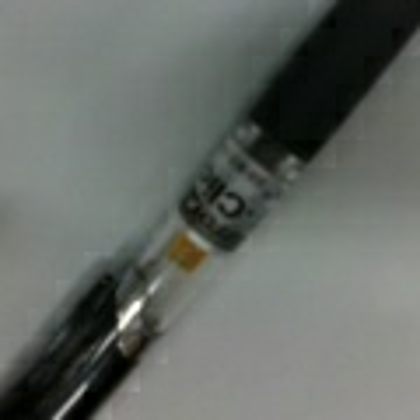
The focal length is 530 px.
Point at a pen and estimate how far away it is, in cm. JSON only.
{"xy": [92, 344], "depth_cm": 9.1}
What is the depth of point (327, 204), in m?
0.090
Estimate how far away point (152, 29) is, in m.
0.081
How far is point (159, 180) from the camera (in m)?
0.089
